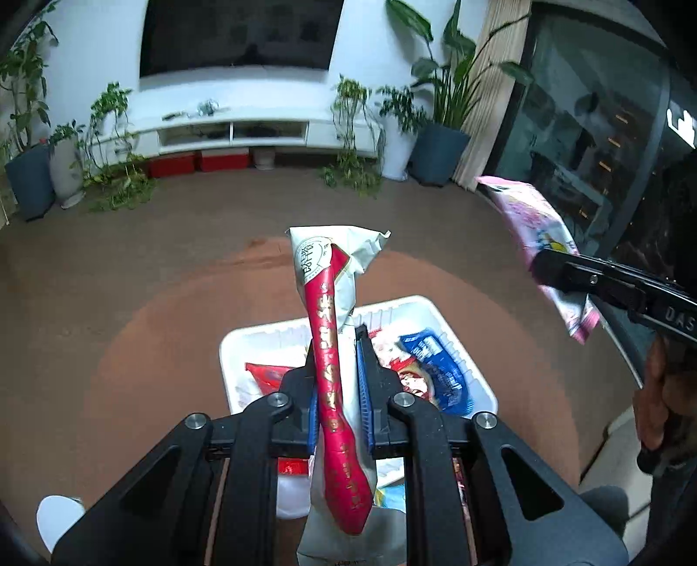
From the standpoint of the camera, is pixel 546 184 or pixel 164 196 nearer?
pixel 164 196

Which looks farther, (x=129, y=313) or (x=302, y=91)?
(x=302, y=91)

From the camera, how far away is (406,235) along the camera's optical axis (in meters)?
1.62

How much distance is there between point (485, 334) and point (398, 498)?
0.34 m

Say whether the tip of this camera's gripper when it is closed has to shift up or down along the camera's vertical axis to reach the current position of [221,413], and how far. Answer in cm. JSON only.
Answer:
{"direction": "down", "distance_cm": 11.7}

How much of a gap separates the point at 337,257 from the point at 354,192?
1.90 m

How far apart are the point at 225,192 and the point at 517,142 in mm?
2886

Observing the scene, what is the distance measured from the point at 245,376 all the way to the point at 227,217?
132.7 cm

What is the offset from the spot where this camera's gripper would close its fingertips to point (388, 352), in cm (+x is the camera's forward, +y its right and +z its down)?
(21.8, 6.3, 5.9)

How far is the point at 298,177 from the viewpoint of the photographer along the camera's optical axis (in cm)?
194.4

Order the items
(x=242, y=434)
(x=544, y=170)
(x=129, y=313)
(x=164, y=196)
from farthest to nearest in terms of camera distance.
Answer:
1. (x=544, y=170)
2. (x=164, y=196)
3. (x=129, y=313)
4. (x=242, y=434)

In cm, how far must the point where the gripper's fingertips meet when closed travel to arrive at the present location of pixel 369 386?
4.7

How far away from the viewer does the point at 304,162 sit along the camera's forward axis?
2.19m

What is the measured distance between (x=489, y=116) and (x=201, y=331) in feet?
9.28

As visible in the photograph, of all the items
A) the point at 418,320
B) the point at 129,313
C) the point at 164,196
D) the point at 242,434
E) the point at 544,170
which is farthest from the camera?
the point at 544,170

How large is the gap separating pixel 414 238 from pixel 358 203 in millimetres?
474

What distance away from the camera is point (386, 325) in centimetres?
38.1

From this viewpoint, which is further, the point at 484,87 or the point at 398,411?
the point at 484,87

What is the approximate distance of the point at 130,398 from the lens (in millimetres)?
233

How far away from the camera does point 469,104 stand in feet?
5.98

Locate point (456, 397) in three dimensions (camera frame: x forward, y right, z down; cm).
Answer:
(29.0, 14.2, 14.2)

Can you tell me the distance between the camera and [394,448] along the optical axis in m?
0.06

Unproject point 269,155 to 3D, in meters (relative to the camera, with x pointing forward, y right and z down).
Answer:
(1.915, -0.574, -1.014)

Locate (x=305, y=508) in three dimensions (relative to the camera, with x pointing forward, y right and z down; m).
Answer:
(0.197, -0.037, 0.226)

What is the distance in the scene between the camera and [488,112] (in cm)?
191.0

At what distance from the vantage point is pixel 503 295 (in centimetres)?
140.5

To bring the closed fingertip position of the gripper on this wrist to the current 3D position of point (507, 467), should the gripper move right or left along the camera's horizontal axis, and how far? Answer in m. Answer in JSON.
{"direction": "right", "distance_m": 0.045}
